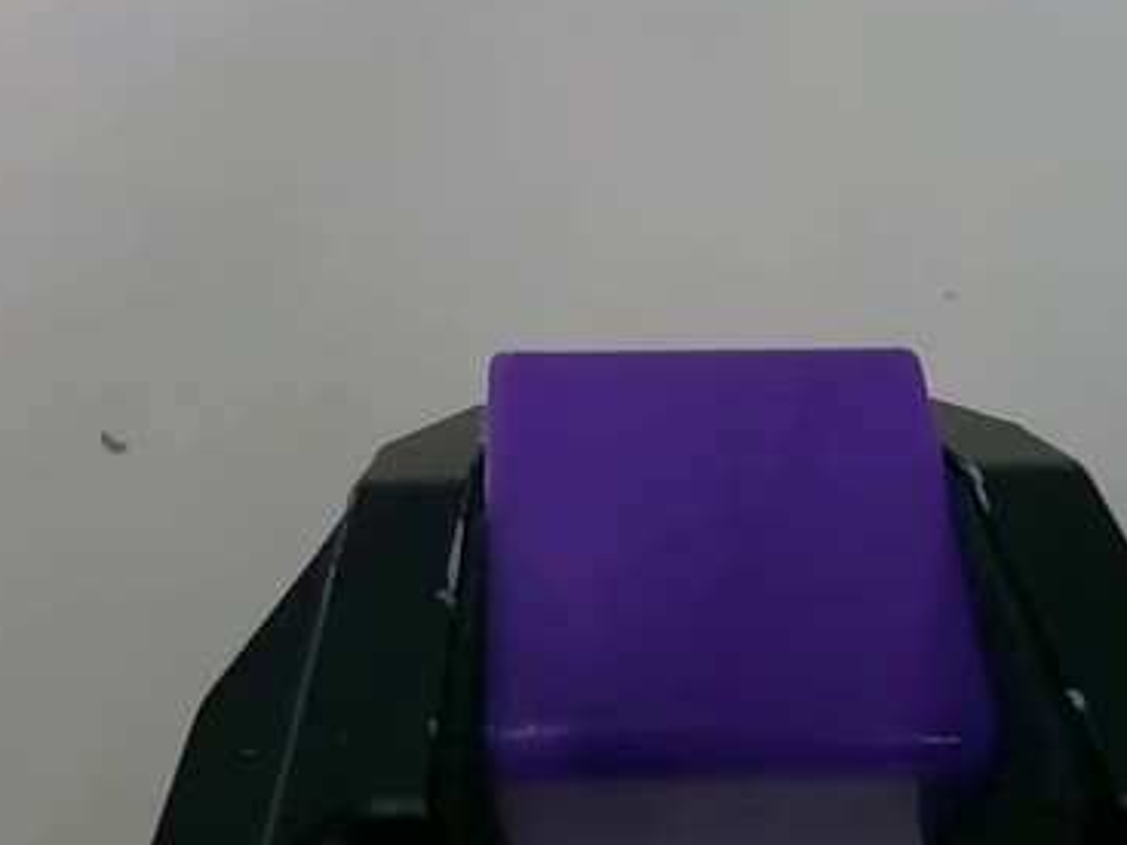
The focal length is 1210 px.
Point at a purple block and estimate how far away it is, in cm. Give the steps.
Position in the image: (710, 591)
Endpoints: (490, 626), (975, 615)
Size in the image = √((975 - 490)² + (626 - 615)²) = 485 px
Real size ≈ 2.7 cm
Distance = focal length × real size / size in the image = 1210 × 2.7 / 485 = 6.7 cm
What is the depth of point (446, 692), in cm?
5.9
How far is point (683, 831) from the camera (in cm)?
6.9
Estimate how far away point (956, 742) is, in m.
0.064
